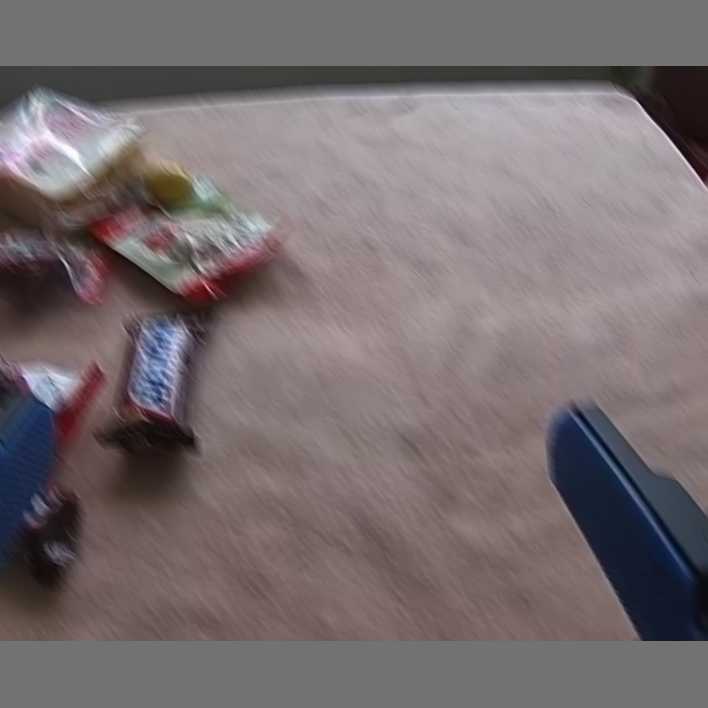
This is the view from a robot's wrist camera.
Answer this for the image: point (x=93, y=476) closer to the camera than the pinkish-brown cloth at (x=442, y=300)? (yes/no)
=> yes
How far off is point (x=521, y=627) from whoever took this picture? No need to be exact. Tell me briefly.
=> I'd estimate 0.19 meters.
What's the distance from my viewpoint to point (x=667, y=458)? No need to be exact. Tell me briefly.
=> Estimated at 0.23 meters.
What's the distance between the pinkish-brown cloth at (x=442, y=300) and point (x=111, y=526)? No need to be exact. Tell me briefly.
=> roughly 0.18 meters
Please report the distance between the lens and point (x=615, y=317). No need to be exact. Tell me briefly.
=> Maybe 0.28 meters.
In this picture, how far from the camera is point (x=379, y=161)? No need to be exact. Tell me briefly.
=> About 0.36 meters from the camera.
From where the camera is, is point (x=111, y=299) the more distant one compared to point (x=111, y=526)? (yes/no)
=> yes
